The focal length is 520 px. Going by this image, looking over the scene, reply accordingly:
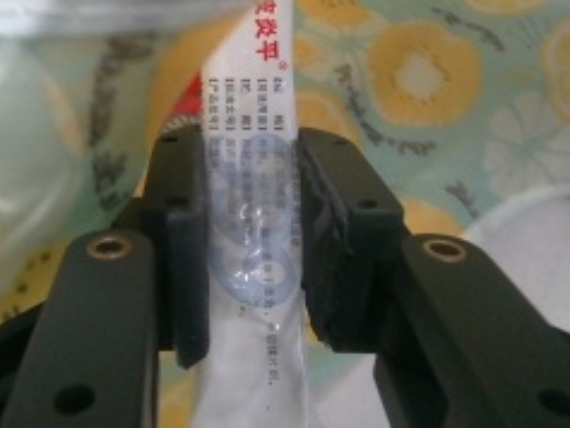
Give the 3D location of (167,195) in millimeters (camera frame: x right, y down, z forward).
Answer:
(-18, -3, 76)

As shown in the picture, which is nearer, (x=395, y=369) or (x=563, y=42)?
(x=395, y=369)

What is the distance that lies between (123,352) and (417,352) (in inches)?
1.59

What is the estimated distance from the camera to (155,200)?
0.07 meters

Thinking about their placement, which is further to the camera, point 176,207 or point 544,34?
point 544,34

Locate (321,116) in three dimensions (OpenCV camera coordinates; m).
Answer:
(0.013, -0.037, 0.202)

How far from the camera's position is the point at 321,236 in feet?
0.27

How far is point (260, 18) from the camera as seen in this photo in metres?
0.09

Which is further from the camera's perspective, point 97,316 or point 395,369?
point 395,369

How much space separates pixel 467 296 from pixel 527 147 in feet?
0.51

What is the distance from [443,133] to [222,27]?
0.13m

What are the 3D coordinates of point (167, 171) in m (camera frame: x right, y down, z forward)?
(-0.019, -0.007, 0.082)

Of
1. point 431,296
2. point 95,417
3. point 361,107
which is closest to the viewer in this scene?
point 95,417

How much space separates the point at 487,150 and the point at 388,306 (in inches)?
5.59

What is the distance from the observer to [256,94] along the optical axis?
90 millimetres

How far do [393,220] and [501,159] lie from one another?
0.480 feet

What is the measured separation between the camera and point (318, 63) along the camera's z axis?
209 mm

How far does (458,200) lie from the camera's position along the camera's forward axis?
19.8 cm

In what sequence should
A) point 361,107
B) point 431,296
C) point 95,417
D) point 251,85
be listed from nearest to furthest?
point 95,417 → point 431,296 → point 251,85 → point 361,107

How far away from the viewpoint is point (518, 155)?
20.4 centimetres

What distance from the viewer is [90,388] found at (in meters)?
0.05

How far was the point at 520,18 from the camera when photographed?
0.22 m
